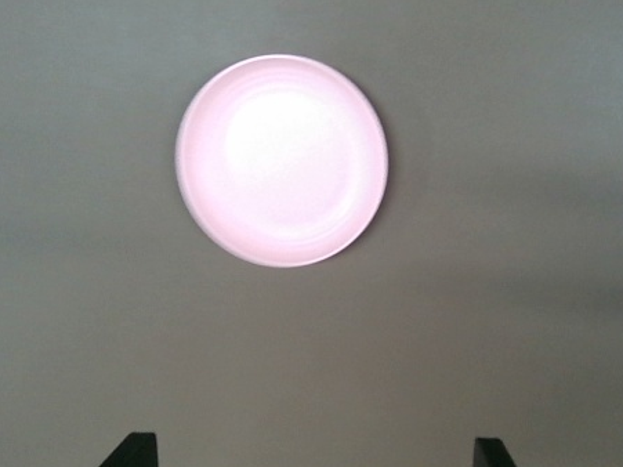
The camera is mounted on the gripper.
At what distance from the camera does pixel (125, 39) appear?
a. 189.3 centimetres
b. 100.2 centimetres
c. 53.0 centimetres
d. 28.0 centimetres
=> c
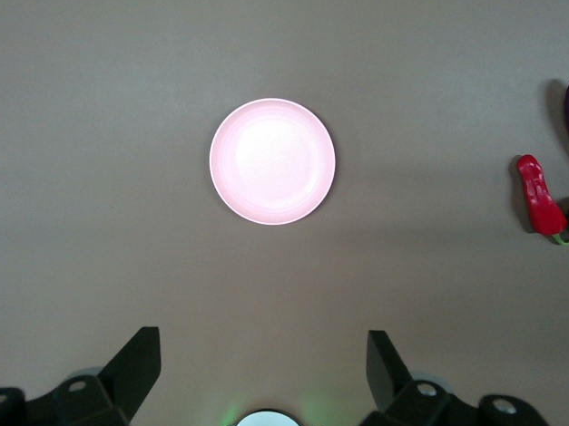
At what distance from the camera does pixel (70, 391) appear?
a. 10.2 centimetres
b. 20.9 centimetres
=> a
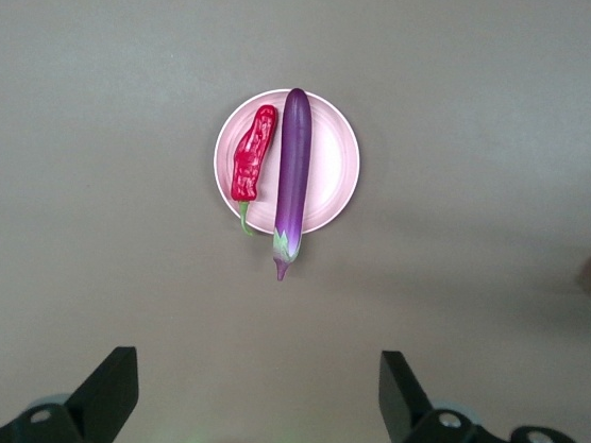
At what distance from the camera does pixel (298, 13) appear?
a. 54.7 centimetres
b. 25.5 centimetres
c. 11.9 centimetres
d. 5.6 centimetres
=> a
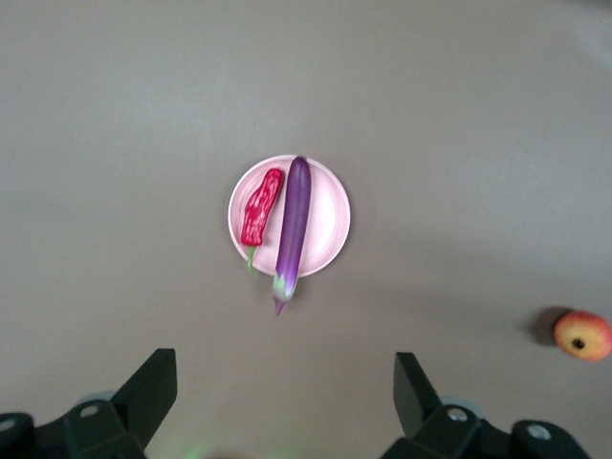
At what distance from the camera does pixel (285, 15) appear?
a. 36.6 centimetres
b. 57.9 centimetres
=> b
